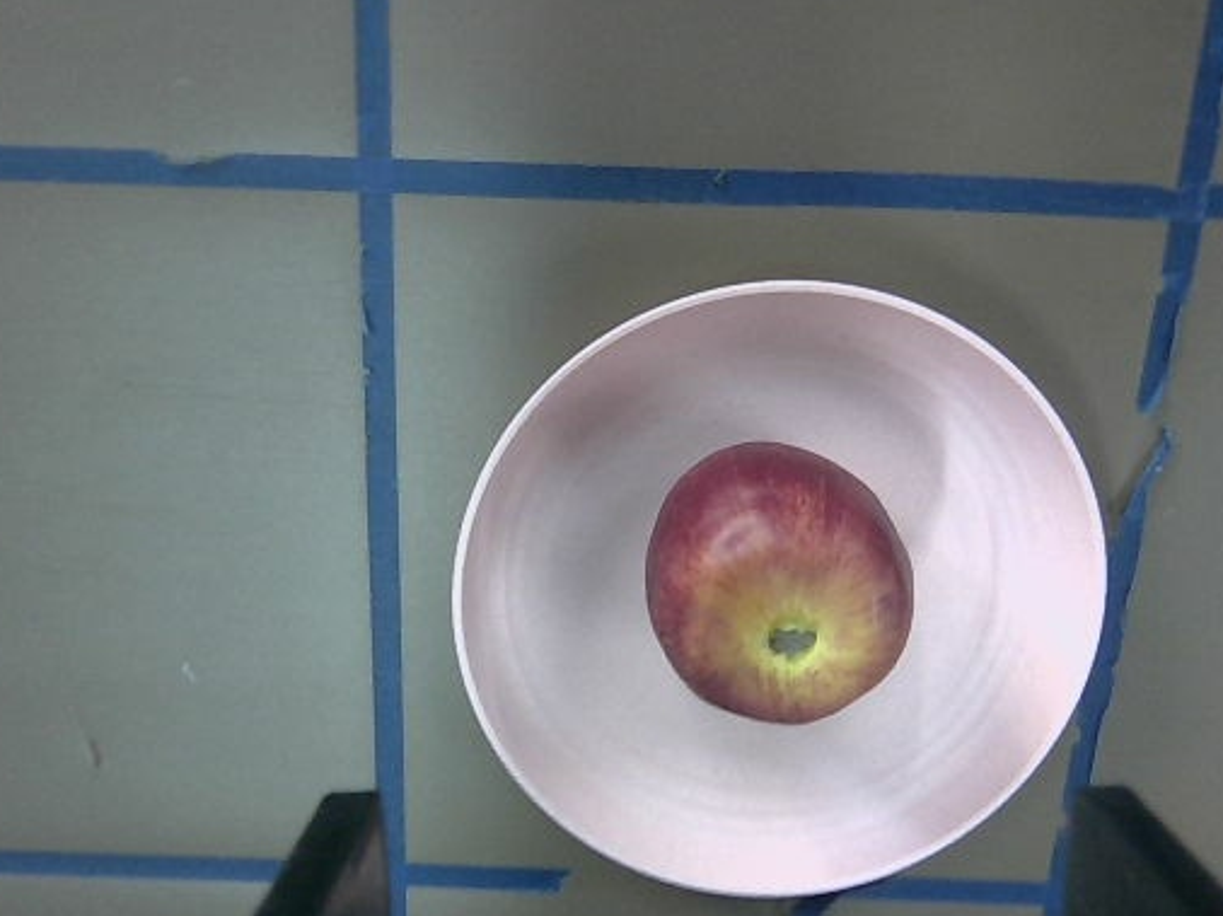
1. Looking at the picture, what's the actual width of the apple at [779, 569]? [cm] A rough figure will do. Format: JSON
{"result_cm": 7}
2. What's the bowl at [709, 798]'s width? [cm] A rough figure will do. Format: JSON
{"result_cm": 19}
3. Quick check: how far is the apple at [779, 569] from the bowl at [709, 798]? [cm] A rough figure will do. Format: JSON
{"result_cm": 12}
